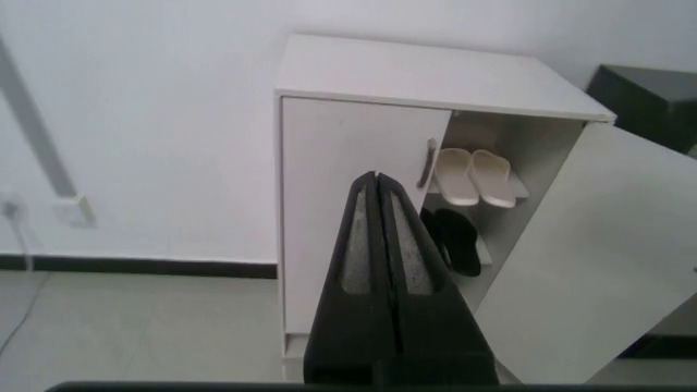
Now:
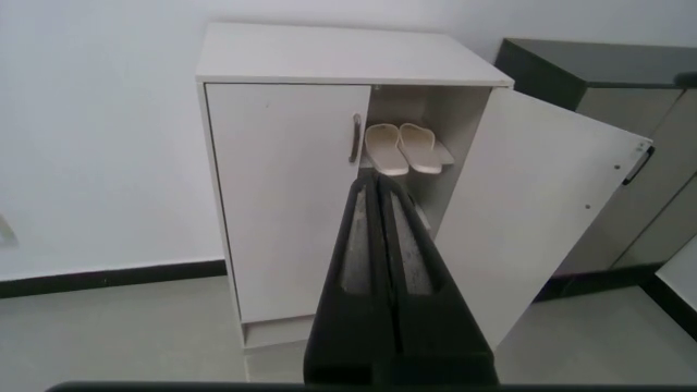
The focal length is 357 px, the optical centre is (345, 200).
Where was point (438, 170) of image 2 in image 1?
[511, 203]
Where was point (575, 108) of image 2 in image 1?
[687, 151]
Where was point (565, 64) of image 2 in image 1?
[678, 99]
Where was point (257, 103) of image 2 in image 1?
[331, 120]
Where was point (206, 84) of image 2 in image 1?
[283, 97]
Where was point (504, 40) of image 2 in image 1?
[601, 67]
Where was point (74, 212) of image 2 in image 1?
[146, 203]
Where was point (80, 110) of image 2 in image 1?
[163, 110]
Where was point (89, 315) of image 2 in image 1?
[147, 300]
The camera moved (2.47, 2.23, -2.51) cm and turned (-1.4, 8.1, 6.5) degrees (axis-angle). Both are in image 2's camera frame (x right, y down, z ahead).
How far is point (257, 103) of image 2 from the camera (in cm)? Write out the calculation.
In image 1: (331, 120)
Lens distortion: small
With the camera's turn undone = (331, 120) rotated by (1.4, -8.1, -6.5) degrees = (270, 114)
Disparity in x = 270 - 257 = 13 px
Pixels from centre = 270 - 345 = -75 px
Depth = (focal length · move right - pixels from centre · move ahead) / disparity = (357 · 2.47 - (-75) · (-2.51)) / 13 = (881.79 - 188.25) / 13 = 693.54 / 13 = 53.3 cm
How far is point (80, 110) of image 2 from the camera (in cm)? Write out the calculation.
In image 1: (163, 110)
Lens distortion: small
With the camera's turn undone = (163, 110) rotated by (1.4, -8.1, -6.5) degrees = (82, 118)
Disparity in y = 118 - 110 = 8 px, too small to triangulate
Estimated depth ≈ 77.3 cm
